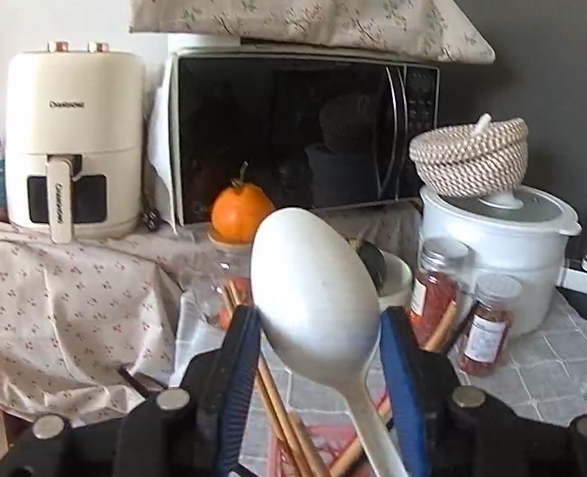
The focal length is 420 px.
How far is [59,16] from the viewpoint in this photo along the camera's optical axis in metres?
0.670

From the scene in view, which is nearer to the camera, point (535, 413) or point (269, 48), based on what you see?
point (535, 413)

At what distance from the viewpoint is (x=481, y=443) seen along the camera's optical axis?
63 mm

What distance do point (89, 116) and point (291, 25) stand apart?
1.027 feet

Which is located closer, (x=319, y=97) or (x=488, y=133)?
(x=488, y=133)

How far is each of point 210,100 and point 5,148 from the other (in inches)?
13.60

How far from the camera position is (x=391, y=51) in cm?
60.8

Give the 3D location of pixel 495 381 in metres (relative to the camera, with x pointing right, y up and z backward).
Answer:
(0.246, -0.181, -0.459)

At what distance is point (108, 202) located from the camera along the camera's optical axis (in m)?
0.597

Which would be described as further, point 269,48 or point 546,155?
point 546,155

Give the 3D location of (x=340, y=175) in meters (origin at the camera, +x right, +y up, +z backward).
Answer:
(0.076, 0.103, -0.683)

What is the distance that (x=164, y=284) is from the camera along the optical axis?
0.613m

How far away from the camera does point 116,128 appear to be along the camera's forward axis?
0.576 meters

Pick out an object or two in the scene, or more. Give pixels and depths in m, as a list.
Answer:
- grey checked tablecloth (577, 365): 0.459 m
- white plastic spoon (320, 293): 0.125 m

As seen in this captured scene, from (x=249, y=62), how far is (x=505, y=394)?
21.44 inches

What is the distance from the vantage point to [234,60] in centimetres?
53.5

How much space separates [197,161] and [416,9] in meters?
0.420

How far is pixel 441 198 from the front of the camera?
1.841 ft
